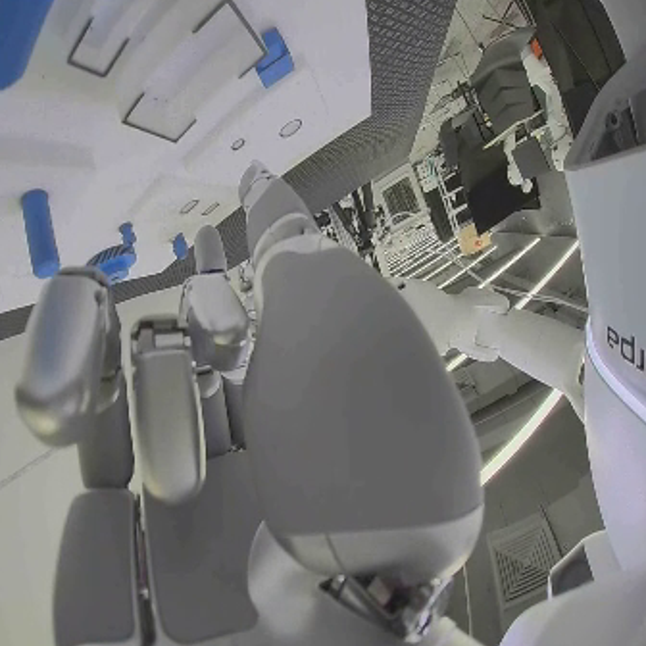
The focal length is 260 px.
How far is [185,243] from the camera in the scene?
293 mm

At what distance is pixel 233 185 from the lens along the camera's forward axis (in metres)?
0.247

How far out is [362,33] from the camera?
0.451 feet

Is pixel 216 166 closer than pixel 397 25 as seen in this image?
No

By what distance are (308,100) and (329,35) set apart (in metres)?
0.056

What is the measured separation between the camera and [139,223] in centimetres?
20.3

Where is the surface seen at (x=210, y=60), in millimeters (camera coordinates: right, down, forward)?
(-49, -100, 89)

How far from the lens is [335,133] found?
0.871 ft

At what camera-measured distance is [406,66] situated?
0.662 feet

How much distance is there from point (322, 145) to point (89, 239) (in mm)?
264

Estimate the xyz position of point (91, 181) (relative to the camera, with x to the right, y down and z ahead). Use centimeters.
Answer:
(-15.0, -7.3, 11.4)

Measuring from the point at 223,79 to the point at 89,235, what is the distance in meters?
0.172

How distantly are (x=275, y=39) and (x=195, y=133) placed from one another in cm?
7.8

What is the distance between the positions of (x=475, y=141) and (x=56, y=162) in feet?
7.939

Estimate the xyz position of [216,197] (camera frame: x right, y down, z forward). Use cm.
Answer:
(-11.2, -10.7, 24.6)

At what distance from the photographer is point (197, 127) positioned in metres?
0.140

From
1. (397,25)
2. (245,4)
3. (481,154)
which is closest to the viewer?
(245,4)

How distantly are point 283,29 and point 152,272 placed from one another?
1.182ft

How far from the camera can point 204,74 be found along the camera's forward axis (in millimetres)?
95

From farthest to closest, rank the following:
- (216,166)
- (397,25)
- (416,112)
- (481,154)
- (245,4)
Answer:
1. (481,154)
2. (416,112)
3. (216,166)
4. (397,25)
5. (245,4)

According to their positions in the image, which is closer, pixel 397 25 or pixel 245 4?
pixel 245 4

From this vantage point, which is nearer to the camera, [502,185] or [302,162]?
[302,162]

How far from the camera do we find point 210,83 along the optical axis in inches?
3.96
